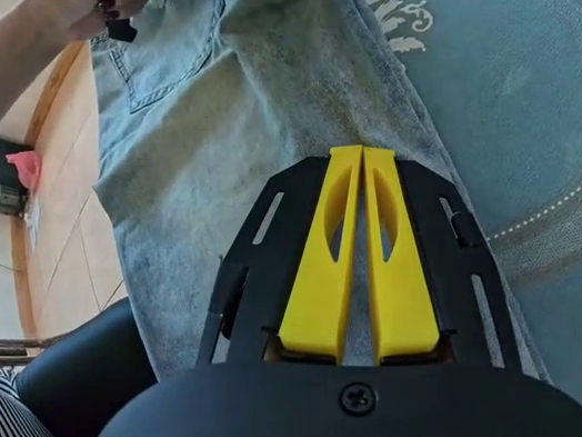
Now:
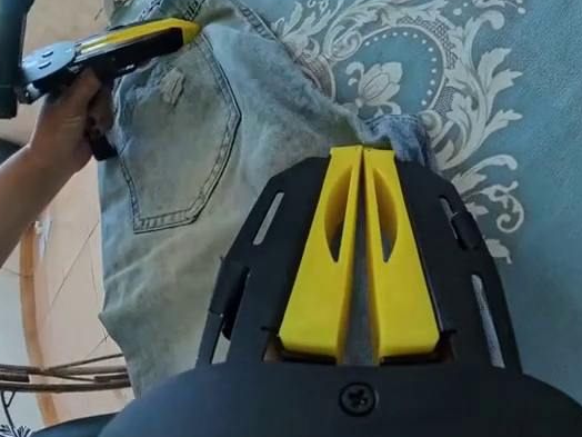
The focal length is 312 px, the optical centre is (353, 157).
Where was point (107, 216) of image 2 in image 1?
[105, 113]
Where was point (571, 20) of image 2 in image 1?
out of view
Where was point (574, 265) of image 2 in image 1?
[476, 45]
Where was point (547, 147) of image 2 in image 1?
out of view
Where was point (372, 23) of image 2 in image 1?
out of view
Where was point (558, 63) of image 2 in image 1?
out of view
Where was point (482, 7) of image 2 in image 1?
out of view
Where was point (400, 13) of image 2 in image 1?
out of view
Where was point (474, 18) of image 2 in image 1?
out of view
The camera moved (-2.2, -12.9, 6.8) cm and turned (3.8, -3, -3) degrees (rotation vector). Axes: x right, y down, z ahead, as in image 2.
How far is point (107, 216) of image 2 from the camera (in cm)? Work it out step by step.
Same point in image 1: (105, 113)
Lens distortion: too large to triangulate
Depth by eye ≈ 31.7 cm
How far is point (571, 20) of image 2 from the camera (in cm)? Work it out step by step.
Same point in image 1: out of view, so can't triangulate
Depth by eye ≈ 19.2 cm
